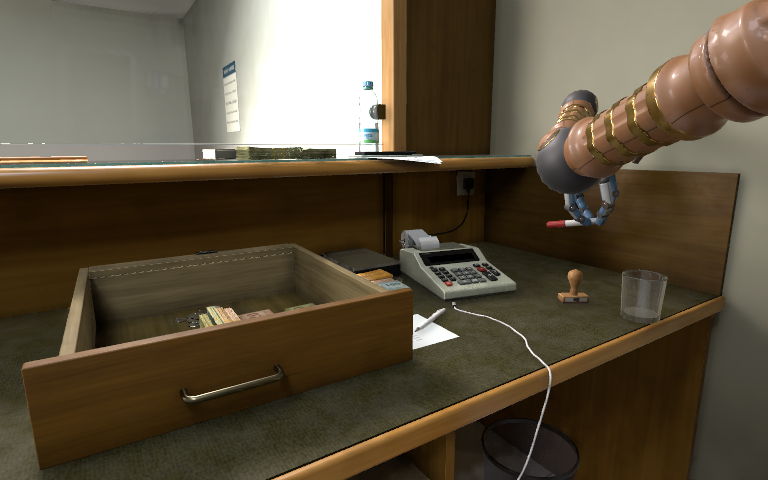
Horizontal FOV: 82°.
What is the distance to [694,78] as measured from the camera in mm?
429

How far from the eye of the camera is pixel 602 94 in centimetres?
125.6

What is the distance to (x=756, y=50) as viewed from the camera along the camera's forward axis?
375 mm

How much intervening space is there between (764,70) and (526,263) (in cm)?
102.3

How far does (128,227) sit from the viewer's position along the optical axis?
3.434 ft

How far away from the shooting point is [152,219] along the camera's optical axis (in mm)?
1071

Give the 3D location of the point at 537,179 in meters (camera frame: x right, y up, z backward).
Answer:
(0.502, 0.198, -1.456)

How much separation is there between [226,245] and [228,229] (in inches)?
1.69

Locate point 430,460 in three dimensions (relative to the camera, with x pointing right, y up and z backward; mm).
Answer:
(74, -349, -704)

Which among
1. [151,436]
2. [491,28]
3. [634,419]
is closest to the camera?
[151,436]

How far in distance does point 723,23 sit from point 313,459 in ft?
1.979

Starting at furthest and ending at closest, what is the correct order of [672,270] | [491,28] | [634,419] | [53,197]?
[491,28]
[634,419]
[672,270]
[53,197]

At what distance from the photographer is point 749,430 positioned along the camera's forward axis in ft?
3.444

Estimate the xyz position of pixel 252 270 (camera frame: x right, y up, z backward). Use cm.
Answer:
(-30.2, -7.0, -102.2)

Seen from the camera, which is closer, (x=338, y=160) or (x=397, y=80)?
(x=338, y=160)

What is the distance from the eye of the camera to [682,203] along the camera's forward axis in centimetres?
110.2

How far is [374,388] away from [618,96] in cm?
105.7

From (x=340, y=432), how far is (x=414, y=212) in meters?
1.007

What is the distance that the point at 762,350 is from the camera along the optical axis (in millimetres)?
1011

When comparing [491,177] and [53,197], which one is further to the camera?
[491,177]

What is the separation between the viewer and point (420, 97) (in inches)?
56.13

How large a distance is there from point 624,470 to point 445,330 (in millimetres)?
885

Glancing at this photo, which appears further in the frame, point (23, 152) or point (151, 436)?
point (23, 152)
